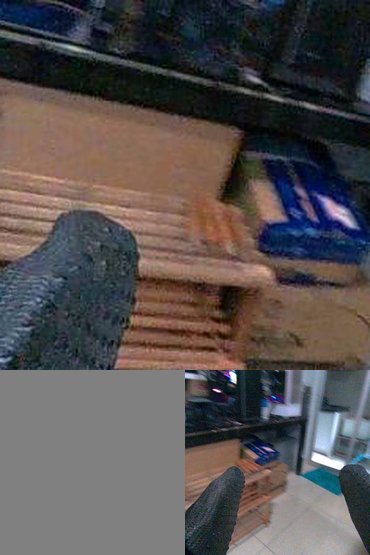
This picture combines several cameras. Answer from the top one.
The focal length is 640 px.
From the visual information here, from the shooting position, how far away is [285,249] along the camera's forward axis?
114.0cm

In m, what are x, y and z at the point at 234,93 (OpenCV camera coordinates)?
(0.081, -0.149, 1.042)

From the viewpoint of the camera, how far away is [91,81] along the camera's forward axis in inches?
39.50

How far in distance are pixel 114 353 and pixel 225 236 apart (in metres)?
0.923

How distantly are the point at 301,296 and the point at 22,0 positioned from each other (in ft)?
2.326

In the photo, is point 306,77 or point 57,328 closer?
point 57,328

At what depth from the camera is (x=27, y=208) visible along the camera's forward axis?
3.118 ft

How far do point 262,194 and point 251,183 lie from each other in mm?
31

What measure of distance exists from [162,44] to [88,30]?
0.387ft

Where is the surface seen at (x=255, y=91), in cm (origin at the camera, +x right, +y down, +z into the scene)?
(11.8, -15.4, 105.3)

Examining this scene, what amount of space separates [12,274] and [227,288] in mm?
1016

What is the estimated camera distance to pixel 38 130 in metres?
1.025

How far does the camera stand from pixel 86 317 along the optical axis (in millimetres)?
85

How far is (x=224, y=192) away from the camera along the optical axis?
4.056 ft

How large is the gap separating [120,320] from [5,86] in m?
0.946

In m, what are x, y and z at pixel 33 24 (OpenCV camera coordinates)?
(-0.224, -0.244, 1.032)

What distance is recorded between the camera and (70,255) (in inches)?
3.35

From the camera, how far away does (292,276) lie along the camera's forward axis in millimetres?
1174

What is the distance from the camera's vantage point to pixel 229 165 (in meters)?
1.129
